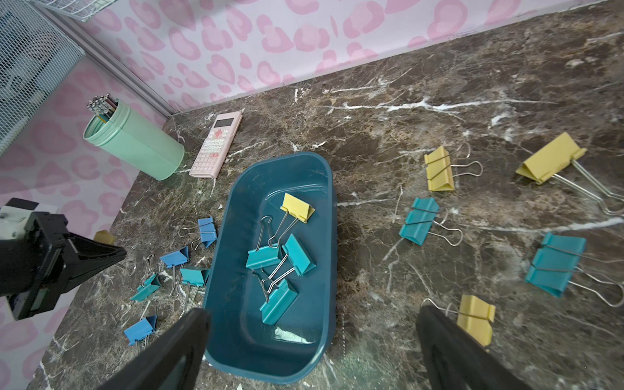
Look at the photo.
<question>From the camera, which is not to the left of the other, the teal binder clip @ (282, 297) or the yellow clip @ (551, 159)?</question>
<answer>the yellow clip</answer>
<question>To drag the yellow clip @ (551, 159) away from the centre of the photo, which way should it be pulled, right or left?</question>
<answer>right</answer>
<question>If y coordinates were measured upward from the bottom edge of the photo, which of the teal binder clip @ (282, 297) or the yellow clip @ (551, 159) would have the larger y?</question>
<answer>the yellow clip</answer>
